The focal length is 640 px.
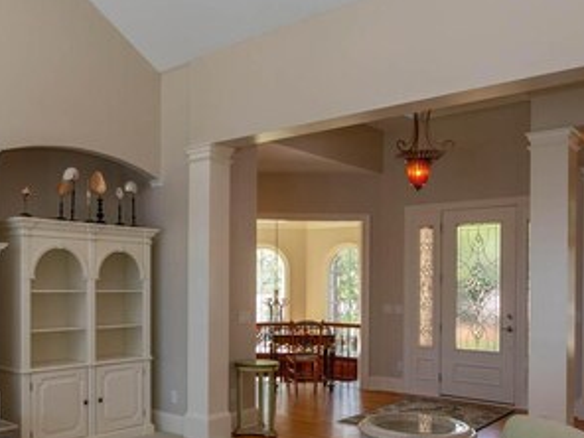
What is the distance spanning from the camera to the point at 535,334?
588cm

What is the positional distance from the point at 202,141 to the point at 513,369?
4.73m

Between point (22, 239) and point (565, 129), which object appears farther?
point (565, 129)

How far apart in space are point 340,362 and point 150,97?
5.26 meters

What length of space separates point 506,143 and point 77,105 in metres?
5.24

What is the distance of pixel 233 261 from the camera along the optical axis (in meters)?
6.39

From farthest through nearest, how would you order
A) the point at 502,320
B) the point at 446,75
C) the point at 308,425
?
1. the point at 502,320
2. the point at 308,425
3. the point at 446,75

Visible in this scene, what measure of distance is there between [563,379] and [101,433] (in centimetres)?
403

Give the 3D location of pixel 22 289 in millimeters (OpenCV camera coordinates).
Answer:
(-2192, 566, 4978)

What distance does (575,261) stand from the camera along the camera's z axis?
6.06 meters

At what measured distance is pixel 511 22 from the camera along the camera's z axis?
425 cm

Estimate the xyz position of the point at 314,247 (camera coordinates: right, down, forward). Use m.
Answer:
(0.46, 0.67, 14.43)

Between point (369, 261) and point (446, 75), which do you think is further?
point (369, 261)

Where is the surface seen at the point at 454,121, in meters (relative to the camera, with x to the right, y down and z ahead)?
(2.04, -1.21, 8.71)

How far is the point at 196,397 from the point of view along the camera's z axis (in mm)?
5741

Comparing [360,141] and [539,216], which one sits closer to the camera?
[539,216]

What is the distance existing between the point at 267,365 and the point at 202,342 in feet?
2.35

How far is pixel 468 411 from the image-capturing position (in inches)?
290

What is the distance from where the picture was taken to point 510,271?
26.6 feet

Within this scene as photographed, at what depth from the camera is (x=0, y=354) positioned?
5059 mm

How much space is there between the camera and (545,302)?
19.3 feet

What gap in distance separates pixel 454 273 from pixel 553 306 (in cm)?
266

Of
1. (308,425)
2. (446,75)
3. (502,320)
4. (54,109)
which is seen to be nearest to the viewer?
(446,75)
